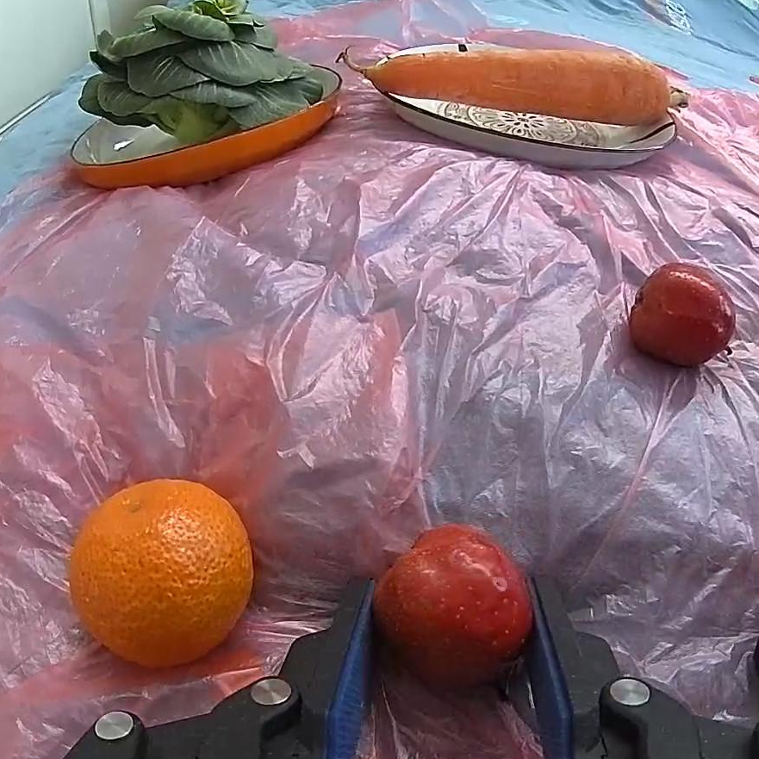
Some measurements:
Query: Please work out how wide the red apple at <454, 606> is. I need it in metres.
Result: Around 0.031 metres across.
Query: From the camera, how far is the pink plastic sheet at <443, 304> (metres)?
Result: Its depth is about 0.159 metres.
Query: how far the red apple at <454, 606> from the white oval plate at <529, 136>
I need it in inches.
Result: ~9.2 inches
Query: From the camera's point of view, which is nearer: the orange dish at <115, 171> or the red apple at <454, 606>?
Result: The red apple, I think.
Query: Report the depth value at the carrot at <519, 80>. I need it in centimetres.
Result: About 23.4 centimetres.
